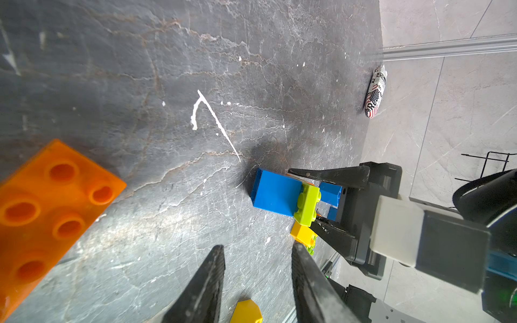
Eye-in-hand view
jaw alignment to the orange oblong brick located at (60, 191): left: 0.080m, up: 0.042m
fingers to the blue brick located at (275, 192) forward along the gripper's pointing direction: 0.072m
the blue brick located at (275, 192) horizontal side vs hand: right
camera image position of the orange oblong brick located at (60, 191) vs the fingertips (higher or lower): higher
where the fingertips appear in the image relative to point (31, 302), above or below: above
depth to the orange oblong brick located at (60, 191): 0.073m
